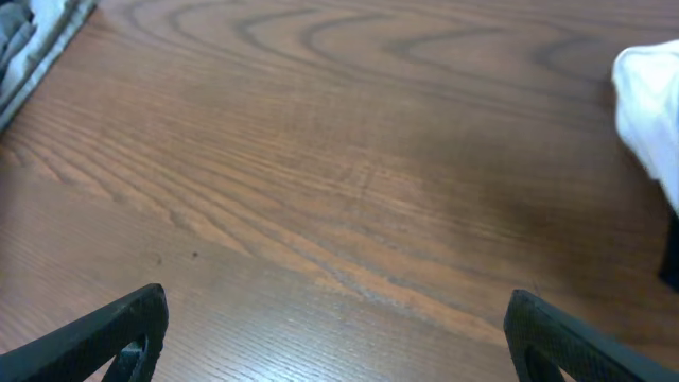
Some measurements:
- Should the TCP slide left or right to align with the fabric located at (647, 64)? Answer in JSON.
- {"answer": "right"}
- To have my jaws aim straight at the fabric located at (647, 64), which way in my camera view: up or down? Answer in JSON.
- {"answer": "up"}
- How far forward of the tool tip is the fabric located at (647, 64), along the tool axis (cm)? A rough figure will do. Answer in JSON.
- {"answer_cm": 21}
